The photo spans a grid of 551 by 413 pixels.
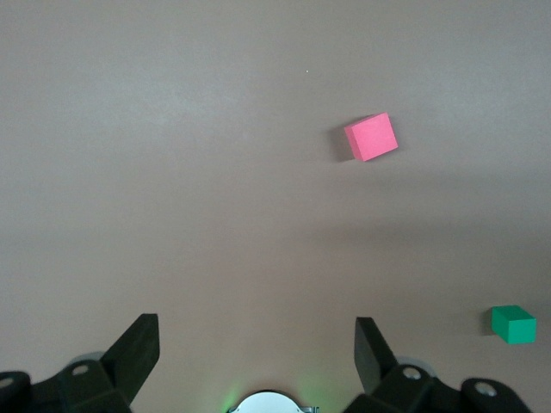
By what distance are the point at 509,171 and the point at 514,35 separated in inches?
8.85

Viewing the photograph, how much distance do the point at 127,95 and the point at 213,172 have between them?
0.642ft

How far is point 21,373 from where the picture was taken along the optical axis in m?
0.104

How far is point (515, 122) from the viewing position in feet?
1.886

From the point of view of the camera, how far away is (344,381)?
69.3 cm

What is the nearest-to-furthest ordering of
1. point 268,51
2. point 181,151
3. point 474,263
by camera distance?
point 268,51, point 181,151, point 474,263

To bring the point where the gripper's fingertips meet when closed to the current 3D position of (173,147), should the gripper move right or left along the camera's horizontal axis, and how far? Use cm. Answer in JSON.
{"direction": "left", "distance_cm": 17.5}

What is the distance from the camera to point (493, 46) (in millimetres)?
548

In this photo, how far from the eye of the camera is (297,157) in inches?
23.24

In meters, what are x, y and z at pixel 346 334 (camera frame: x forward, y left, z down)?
(0.668, -0.137, 0.249)

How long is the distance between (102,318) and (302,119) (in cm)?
55.3

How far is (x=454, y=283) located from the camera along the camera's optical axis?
25.29 inches

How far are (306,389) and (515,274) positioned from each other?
1.559 feet

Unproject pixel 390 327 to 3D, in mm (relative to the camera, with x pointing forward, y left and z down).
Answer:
(664, -224, 234)

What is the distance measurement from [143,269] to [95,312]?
0.141 m

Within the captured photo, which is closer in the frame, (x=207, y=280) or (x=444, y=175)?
(x=444, y=175)

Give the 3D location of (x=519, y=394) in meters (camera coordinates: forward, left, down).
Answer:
(0.697, -0.507, 0.388)

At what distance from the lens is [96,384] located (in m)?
0.098

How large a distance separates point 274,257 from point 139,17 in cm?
47.1

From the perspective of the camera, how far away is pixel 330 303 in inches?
25.72

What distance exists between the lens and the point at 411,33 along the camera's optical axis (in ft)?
1.786

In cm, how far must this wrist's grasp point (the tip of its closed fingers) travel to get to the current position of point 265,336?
54.2

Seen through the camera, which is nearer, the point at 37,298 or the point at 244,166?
the point at 244,166

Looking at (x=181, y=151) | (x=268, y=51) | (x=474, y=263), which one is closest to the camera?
(x=268, y=51)

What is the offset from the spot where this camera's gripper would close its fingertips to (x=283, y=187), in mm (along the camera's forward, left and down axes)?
(438, -20, -104)

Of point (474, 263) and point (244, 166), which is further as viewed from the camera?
point (474, 263)

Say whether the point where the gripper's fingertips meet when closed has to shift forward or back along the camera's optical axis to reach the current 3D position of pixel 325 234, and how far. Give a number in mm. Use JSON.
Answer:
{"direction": "forward", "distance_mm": 458}
